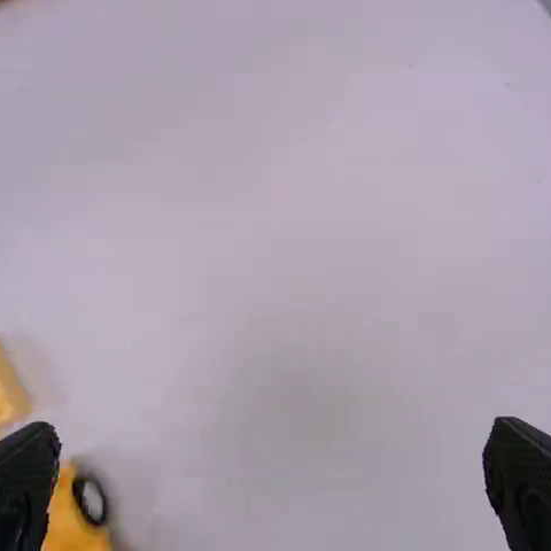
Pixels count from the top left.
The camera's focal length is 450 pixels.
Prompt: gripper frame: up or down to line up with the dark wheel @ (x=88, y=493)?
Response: down

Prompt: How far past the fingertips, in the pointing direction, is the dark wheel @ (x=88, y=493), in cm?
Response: approx. 9.2 centimetres

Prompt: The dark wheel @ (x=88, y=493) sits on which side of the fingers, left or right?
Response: left

